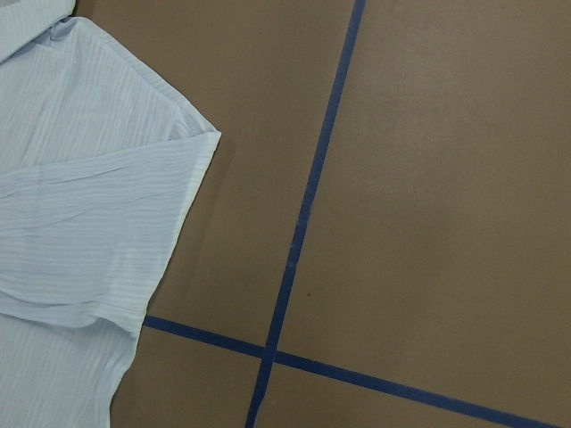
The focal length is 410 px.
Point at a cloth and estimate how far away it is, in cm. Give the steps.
Location: (105, 149)
Opposite edges: (110, 36), (110, 402)
Size in the image = 402 − 36 = 366 px
True size ≈ 34.7 cm
Depth = focal length × true size ÷ size in the image = 410 × 34.7 ÷ 366 = 38.9 cm
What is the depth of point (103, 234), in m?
0.379
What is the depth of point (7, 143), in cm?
40.4
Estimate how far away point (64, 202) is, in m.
0.388
